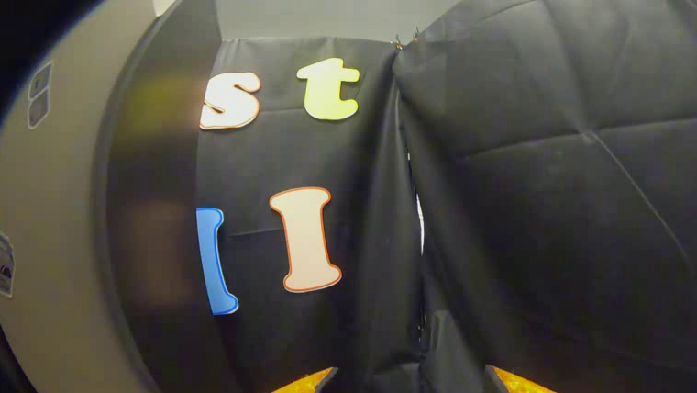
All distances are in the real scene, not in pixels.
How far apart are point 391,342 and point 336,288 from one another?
0.833ft

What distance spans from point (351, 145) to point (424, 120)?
22.5 cm

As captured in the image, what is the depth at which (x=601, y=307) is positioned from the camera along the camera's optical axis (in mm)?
286

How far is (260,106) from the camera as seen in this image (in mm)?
815

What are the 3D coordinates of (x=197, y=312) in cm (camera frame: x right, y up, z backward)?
(-29.0, -21.6, -45.1)

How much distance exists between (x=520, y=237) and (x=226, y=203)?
0.700 metres

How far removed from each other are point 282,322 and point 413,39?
1.097 meters

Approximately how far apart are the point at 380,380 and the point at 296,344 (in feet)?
1.006

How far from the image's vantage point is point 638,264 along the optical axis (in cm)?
23.0

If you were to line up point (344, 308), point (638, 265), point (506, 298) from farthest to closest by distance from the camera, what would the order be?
point (344, 308), point (506, 298), point (638, 265)

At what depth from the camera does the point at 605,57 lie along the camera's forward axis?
0.261 meters

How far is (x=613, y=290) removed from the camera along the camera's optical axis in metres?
0.268

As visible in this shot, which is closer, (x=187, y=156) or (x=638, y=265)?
(x=638, y=265)

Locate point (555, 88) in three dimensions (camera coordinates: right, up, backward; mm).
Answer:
(311, 220, -362)

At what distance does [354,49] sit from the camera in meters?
0.934

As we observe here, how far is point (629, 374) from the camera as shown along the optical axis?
0.673 ft

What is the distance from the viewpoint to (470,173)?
59.3 centimetres

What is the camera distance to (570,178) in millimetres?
346

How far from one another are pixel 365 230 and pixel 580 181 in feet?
1.959

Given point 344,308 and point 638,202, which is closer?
point 638,202

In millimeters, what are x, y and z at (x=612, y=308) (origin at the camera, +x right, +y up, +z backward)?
(374, -167, -265)

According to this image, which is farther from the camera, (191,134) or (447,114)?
(447,114)

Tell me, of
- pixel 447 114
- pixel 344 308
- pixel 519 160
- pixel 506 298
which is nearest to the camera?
pixel 519 160
